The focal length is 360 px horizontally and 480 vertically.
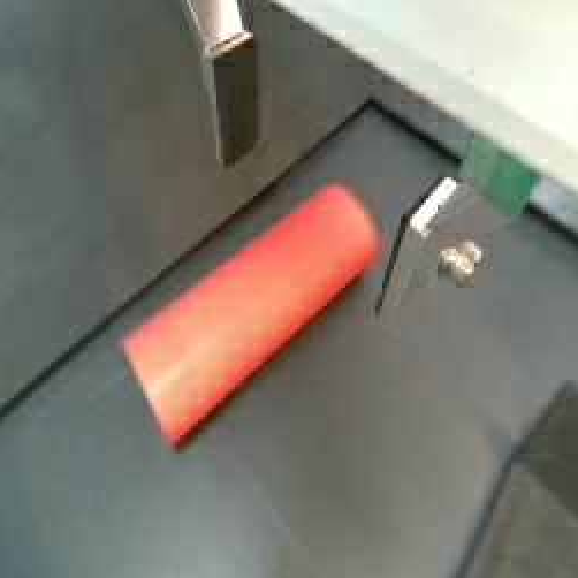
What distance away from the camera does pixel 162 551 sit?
170 millimetres

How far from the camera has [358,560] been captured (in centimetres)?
17.0

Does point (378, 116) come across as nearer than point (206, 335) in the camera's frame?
No

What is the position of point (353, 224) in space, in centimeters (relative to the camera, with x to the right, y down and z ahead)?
(4.0, -3.0, 22.4)

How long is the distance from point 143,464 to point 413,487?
5.56 inches

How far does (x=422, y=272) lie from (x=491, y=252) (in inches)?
6.75

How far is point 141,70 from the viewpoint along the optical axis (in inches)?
8.88

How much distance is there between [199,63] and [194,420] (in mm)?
178

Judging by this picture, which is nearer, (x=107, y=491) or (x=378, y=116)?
(x=107, y=491)

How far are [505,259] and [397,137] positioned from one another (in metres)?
0.12

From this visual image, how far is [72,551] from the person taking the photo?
0.17 metres

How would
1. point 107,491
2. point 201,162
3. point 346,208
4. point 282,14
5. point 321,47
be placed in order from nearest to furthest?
point 107,491
point 346,208
point 201,162
point 282,14
point 321,47

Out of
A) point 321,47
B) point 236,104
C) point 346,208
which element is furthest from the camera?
point 321,47

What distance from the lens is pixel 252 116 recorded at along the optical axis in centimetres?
16.1

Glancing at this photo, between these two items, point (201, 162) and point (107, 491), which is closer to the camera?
point (107, 491)

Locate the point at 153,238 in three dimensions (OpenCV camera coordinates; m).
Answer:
(-0.088, -0.025, 0.233)

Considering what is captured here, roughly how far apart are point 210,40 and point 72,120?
0.12 metres

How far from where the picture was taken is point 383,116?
338mm

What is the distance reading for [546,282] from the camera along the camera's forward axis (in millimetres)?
250

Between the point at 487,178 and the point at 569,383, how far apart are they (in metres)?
0.13

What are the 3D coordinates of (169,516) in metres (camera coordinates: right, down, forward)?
(-0.059, 0.085, 0.177)

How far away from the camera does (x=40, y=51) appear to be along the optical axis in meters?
0.20

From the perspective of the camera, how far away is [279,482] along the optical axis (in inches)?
7.31
